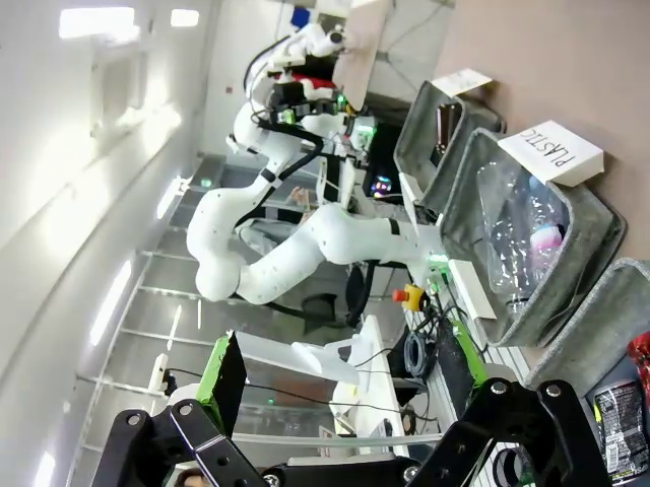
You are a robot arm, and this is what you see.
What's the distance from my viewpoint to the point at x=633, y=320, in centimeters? 26.4 centimeters
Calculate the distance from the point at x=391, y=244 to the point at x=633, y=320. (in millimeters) 582 millimeters
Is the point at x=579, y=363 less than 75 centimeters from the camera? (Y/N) Y
